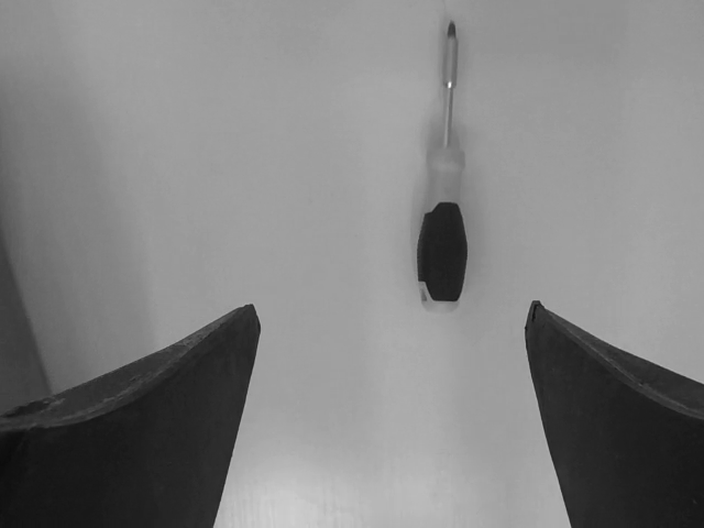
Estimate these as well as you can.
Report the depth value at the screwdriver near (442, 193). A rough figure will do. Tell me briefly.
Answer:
Roughly 299 millimetres.
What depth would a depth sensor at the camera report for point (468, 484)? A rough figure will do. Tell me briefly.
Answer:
The depth is 325 millimetres.
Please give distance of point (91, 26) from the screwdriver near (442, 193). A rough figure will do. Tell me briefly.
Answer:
About 262 millimetres.
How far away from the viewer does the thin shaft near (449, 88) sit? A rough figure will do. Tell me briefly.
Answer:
Estimated at 316 millimetres.
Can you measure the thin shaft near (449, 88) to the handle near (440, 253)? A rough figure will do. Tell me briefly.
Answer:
roughly 115 millimetres
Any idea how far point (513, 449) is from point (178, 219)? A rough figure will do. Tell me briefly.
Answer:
roughly 281 millimetres
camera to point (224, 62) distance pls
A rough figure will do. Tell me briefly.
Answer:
It's about 329 millimetres away.
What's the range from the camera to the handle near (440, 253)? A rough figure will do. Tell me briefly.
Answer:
I'd estimate 294 millimetres.
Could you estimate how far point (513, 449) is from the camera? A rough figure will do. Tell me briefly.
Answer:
Around 323 millimetres.
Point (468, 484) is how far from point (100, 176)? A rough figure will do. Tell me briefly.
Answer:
Estimated: 330 millimetres.
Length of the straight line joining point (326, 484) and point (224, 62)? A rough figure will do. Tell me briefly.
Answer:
I'd say 298 millimetres.
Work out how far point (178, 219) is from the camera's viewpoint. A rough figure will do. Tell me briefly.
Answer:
It's roughly 334 millimetres from the lens.
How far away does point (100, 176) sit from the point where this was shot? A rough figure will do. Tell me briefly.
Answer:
Maybe 336 millimetres.
